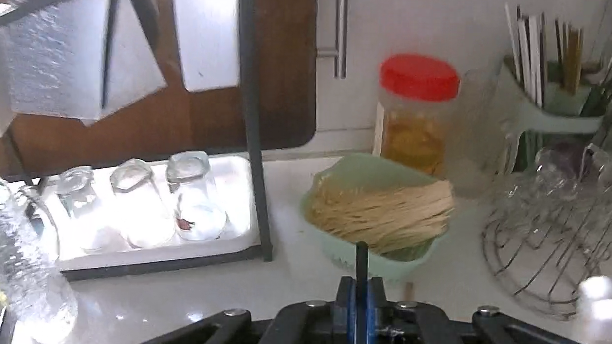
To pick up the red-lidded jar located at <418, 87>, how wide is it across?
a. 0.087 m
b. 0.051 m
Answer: a. 0.087 m
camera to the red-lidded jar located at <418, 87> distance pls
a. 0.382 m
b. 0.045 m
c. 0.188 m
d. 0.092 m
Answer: a. 0.382 m
